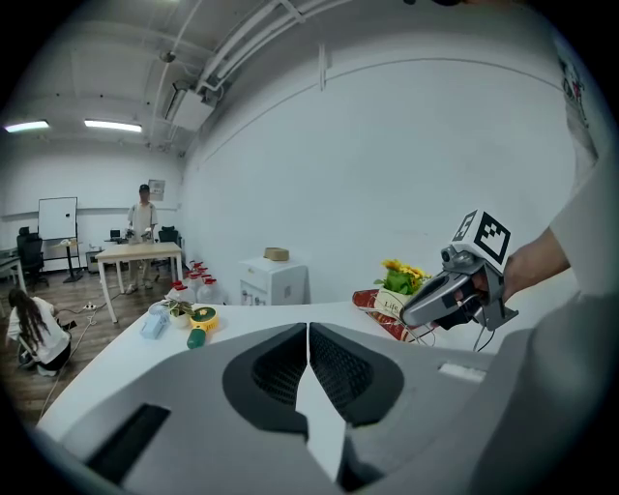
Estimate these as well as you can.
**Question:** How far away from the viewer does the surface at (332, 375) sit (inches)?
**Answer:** Approx. 2.9 in

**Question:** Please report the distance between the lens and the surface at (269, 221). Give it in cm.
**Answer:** Approx. 108.5 cm

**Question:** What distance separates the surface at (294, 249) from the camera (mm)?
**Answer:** Approx. 958 mm

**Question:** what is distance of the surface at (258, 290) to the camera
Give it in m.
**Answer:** Approx. 0.717 m

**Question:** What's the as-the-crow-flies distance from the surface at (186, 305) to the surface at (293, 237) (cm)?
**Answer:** Approx. 71.7 cm

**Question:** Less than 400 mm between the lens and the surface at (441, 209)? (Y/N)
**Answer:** N

